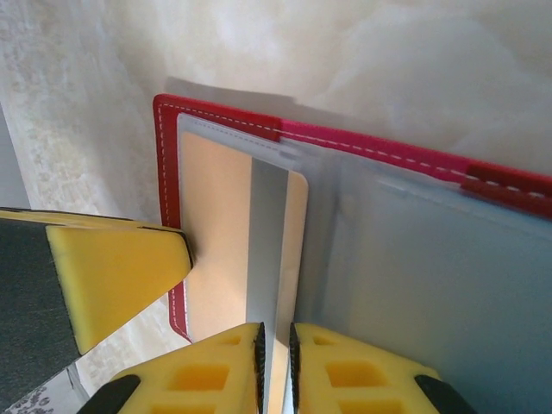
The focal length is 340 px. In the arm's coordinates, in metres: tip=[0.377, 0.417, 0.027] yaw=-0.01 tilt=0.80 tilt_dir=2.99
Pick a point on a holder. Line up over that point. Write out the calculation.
Holder: at (388, 151)
Where the gripper would land: (290, 330)
Error right in the image ~ 0.020 m
Error up in the image ~ 0.052 m
Image right, in the arm's axes = (cos(yaw), sin(yaw)) = (cos(-0.01), sin(-0.01)) = (1.000, -0.010)
Image up, in the arm's axes = (-sin(yaw), cos(yaw)) = (0.010, 1.000)
Move = error right * image right + error up * image up = 0.020 * (1.000, -0.010) + 0.052 * (0.010, 1.000) = (0.021, 0.052) m
Goal = tip + move = (0.377, 0.417) + (0.021, 0.052) = (0.398, 0.469) m
Distance to move = sqrt(0.021**2 + 0.052**2) = 0.056 m
Lined up to begin with (within 0.02 m)? 0.056 >= 0.02, so no
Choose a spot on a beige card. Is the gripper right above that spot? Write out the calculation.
Beige card: at (216, 216)
Where the gripper would land: (290, 330)
Error right in the image ~ -0.032 m
Error up in the image ~ 0.026 m
Image right, in the arm's axes = (cos(yaw), sin(yaw)) = (cos(-0.01), sin(-0.01)) = (1.000, -0.010)
Image up, in the arm's axes = (-sin(yaw), cos(yaw)) = (0.010, 1.000)
Move = error right * image right + error up * image up = -0.032 * (1.000, -0.010) + 0.026 * (0.010, 1.000) = (-0.032, 0.026) m
Goal = tip + move = (0.377, 0.417) + (-0.032, 0.026) = (0.345, 0.443) m
Distance to move = sqrt((-0.032)**2 + 0.026**2) = 0.041 m
Lined up (within 0.02 m)? 0.041 >= 0.02, so no
